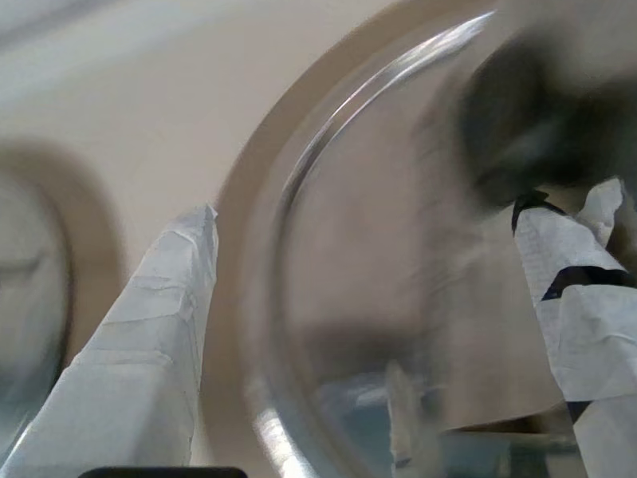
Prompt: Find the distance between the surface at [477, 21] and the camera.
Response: 24.4 cm

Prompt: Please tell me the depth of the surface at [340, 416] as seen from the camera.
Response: 18.8 cm

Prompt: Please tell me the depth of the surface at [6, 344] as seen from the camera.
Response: 26.3 cm

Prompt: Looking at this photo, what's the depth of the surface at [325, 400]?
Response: 19.3 cm

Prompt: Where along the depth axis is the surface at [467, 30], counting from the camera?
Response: 24.5 cm

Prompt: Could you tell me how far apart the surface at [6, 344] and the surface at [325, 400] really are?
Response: 17.7 cm

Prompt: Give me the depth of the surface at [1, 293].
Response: 28.1 cm

